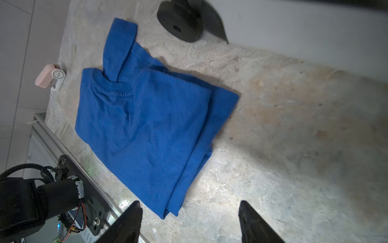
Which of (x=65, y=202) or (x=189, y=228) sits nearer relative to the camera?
(x=189, y=228)

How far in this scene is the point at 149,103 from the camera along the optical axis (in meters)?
0.204

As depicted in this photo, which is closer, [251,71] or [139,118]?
[251,71]

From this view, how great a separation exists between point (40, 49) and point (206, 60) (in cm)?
50.2

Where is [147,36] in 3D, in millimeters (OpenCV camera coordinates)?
(-71, -157, 241)

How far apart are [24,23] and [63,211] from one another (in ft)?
1.517

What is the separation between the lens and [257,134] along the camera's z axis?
0.164m

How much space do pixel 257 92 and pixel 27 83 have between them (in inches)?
24.14

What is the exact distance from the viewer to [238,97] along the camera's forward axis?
17.4cm

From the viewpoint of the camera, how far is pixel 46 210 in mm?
247

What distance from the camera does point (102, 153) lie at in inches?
10.15

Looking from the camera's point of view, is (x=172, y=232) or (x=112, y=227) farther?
(x=172, y=232)

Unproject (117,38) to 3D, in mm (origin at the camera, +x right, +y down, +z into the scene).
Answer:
(-131, -164, 257)

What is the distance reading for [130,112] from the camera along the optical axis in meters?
0.231

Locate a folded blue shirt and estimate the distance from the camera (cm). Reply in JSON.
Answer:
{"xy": [147, 118], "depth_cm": 21.1}

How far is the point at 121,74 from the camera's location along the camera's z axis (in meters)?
0.250

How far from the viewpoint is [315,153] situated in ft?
0.461

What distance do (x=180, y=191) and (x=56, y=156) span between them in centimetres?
40.3
